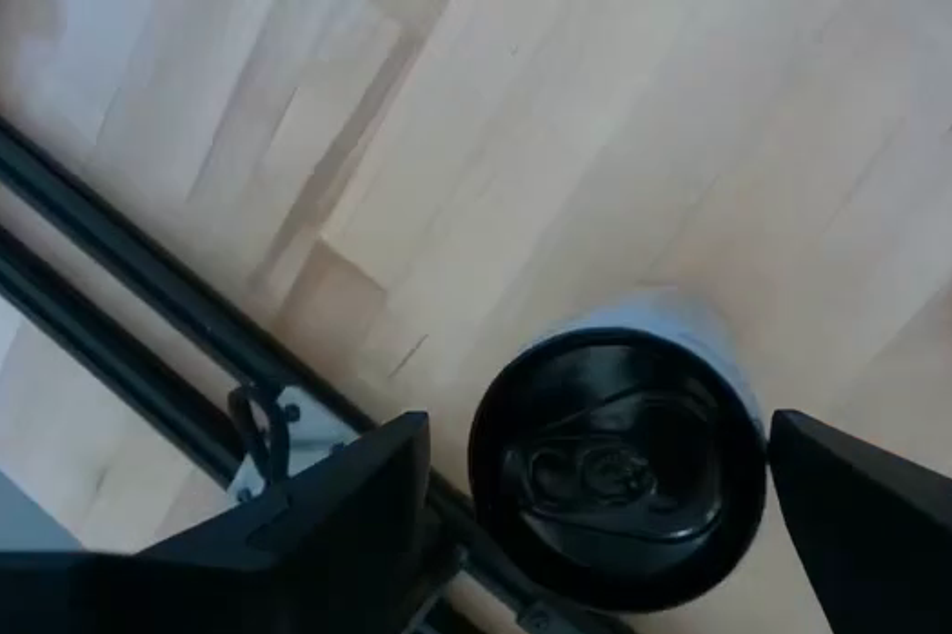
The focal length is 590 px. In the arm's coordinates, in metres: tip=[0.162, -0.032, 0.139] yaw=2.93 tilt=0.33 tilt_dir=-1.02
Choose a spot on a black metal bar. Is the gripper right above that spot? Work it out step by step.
Black metal bar: pixel (135, 373)
Where the gripper would land: (592, 435)
Gap right in the picture ≈ -0.263 m
Gap up in the picture ≈ -0.022 m (as if seen from straight overhead; perspective puts the point's pixel above the landing spot)
Picture right, in the arm's axes = (cos(yaw), sin(yaw)) = (cos(2.93), sin(2.93)) = (-0.978, 0.210)
Picture up, in the arm's axes = (-sin(yaw), cos(yaw)) = (-0.210, -0.978)
Move = gap right × picture right + gap up × picture up = -0.263 × (-0.978, 0.210) + (-0.022) × (-0.210, -0.978) = (0.262, -0.034) m
Target = tip + move = (0.162, -0.032) + (0.262, -0.034) = (0.424, -0.066) m
Length of the move = √(0.262² + (-0.034)²) = 0.264 m
Lined up (within 0.02 m)? 0.264 ≥ 0.02, so no
